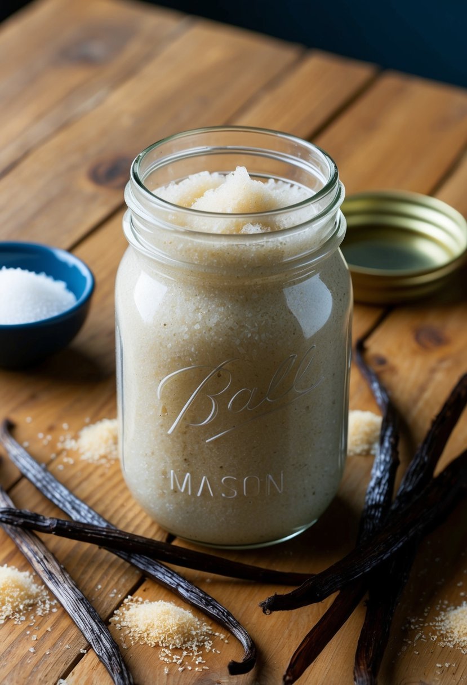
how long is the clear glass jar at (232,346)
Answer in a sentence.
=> End to end, the clear glass jar at (232,346) spans about 5.6 inches.
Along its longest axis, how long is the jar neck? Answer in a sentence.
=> The span of the jar neck along its longest direction is 2.8 inches.
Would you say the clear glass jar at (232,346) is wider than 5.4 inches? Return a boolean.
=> False
